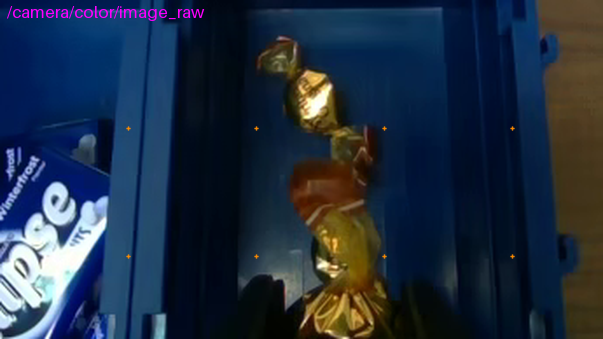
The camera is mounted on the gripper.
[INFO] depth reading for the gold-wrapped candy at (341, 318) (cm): 8
